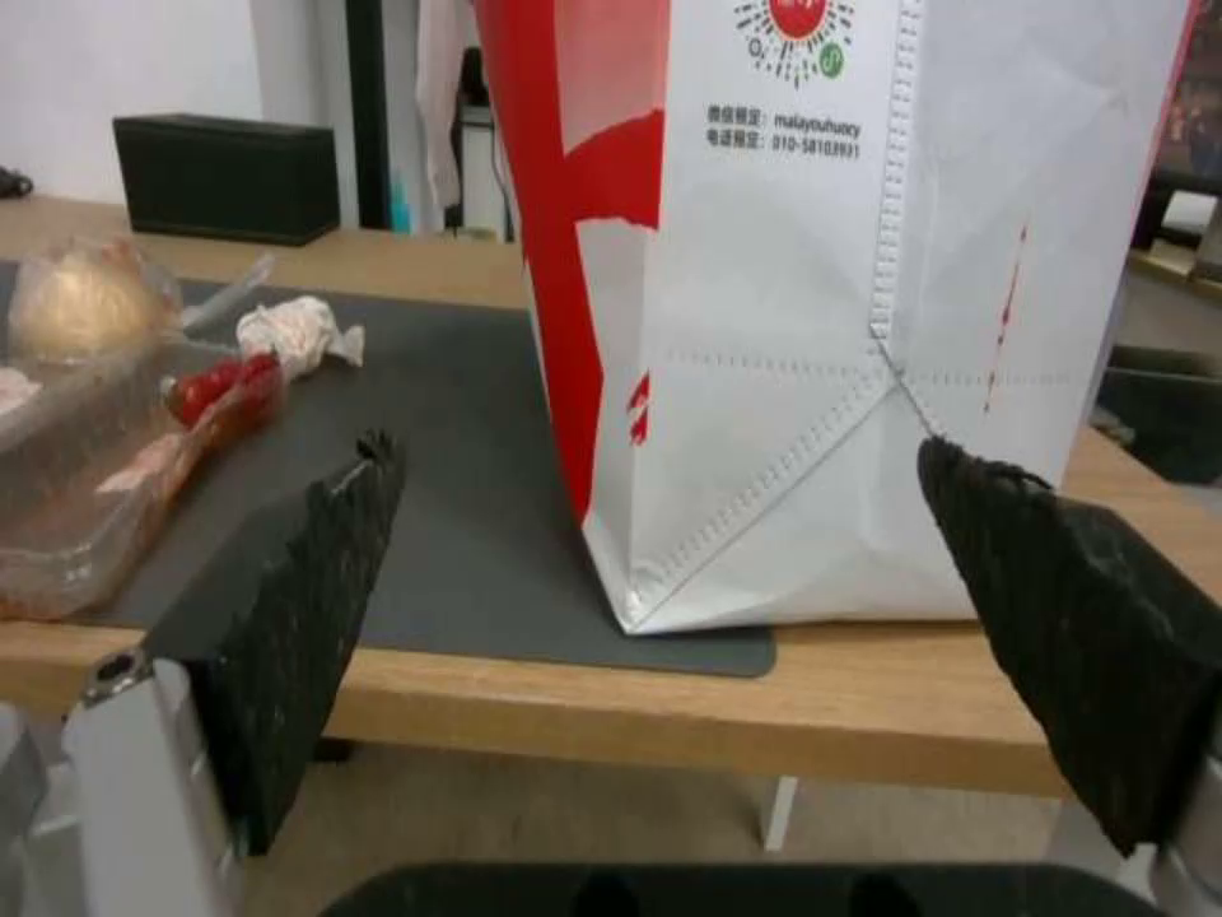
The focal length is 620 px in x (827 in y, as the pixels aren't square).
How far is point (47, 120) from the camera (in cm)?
81.3
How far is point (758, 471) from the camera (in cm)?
26.7
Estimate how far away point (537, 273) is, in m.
0.287
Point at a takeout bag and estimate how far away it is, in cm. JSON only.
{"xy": [825, 227], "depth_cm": 23.9}
